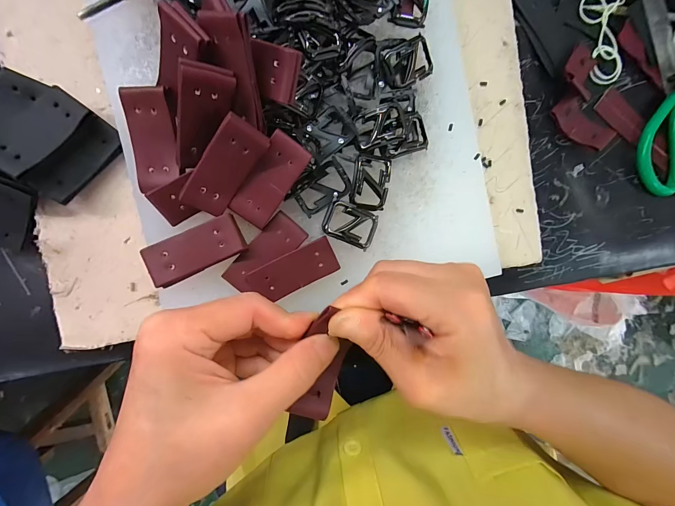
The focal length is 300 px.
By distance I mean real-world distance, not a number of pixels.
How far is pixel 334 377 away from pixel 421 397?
0.05 metres

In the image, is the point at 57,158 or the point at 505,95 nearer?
the point at 57,158

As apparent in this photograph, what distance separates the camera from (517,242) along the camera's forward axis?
0.27 meters

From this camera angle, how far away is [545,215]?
29.8 cm

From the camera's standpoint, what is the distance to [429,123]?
9.24 inches

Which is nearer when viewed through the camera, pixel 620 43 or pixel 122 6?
pixel 122 6

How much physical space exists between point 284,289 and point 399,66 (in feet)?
0.60

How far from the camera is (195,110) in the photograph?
171 mm

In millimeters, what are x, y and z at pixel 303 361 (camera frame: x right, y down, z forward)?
(-16, 51, 143)

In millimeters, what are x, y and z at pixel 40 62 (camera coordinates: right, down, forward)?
(-208, -134, 213)

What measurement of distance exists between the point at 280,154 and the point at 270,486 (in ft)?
0.78

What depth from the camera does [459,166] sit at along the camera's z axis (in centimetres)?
23.9

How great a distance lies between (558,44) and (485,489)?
0.38m

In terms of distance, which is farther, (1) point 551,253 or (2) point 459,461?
(1) point 551,253

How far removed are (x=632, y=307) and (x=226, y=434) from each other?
1.05 m

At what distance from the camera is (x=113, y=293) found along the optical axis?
22.3 centimetres

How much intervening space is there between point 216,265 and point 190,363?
0.09m

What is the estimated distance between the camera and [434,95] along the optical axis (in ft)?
0.77

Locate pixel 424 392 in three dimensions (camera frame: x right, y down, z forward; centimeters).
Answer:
(4.0, 6.3, 13.9)

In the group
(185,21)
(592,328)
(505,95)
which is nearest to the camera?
(185,21)

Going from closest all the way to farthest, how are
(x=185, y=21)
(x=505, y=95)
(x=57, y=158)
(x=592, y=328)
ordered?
(x=185, y=21) → (x=57, y=158) → (x=505, y=95) → (x=592, y=328)

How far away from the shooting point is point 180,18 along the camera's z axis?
155 millimetres

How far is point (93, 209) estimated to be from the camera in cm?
22.2
